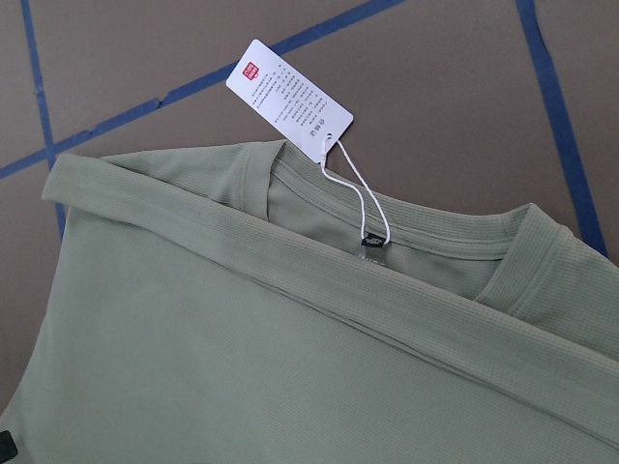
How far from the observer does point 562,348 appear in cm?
24.3

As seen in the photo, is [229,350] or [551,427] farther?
[229,350]

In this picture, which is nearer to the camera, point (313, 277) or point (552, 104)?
point (552, 104)

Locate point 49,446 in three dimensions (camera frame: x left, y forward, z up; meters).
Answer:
(0.224, 0.383, -0.186)

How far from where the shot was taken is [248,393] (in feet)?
1.038

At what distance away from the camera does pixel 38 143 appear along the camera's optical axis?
1.311 ft

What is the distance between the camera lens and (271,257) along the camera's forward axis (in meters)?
0.312

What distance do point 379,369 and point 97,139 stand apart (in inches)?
11.47

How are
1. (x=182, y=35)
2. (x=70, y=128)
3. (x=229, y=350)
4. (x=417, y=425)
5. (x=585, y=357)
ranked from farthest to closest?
(x=70, y=128)
(x=182, y=35)
(x=229, y=350)
(x=417, y=425)
(x=585, y=357)

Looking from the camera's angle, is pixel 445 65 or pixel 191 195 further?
pixel 191 195

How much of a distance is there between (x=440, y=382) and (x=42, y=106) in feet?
1.313

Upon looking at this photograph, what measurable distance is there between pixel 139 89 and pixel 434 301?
27.9cm

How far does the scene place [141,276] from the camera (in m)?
0.356

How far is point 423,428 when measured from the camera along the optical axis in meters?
0.274

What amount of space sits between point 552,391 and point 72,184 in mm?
380

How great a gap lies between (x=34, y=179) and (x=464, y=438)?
0.402 meters

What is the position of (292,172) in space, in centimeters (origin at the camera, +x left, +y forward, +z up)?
(1.3, 30.9, 4.0)

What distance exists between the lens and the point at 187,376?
335mm

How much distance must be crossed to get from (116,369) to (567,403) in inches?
12.56

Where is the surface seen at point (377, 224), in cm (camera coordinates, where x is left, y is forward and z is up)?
(-4.3, 28.6, 0.4)

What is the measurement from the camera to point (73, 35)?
0.391 metres

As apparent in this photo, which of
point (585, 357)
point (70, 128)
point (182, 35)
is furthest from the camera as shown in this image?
point (70, 128)

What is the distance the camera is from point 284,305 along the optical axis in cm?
31.0
